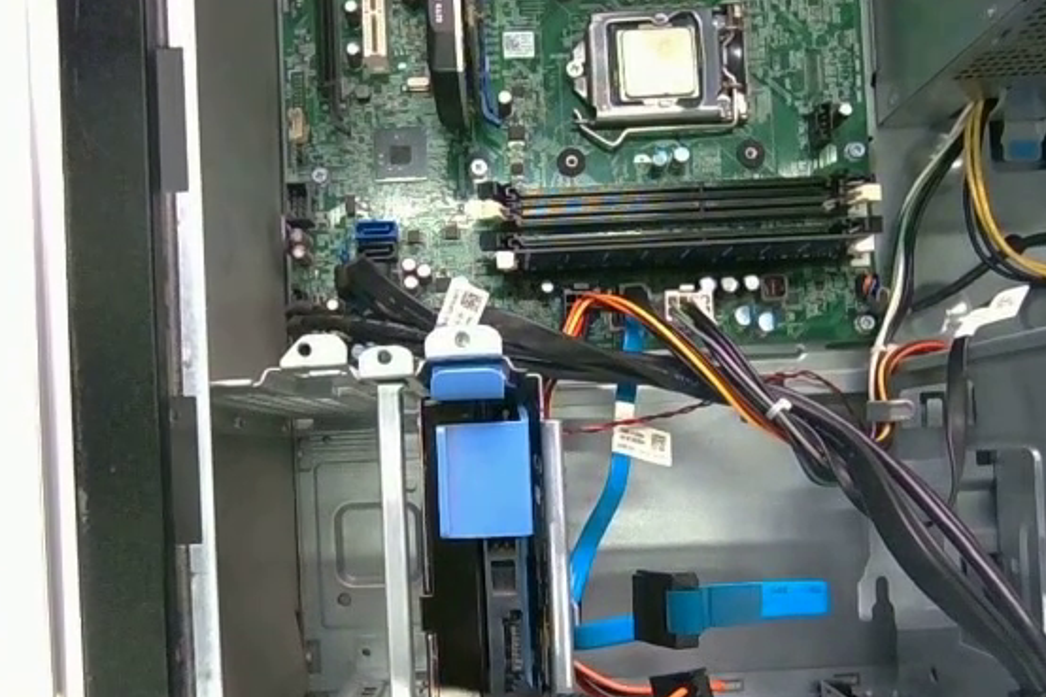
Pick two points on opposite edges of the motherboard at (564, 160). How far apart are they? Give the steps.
Actual size ≈ 24.4 cm
Opposite edges: (286, 160), (869, 160)
Size in pixels = 869 - 286 = 583 px
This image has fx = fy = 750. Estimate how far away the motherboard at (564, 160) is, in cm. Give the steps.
Distance = focal length * actual size / size in pixels = 750 * 24.4 / 583 = 31.4 cm
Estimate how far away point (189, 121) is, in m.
0.16
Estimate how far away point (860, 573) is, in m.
0.32
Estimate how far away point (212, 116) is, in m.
0.23
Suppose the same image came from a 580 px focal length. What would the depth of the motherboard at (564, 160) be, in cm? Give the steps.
Distance = focal length * actual size / size in pixels = 580 * 24.4 / 583 = 24.3 cm
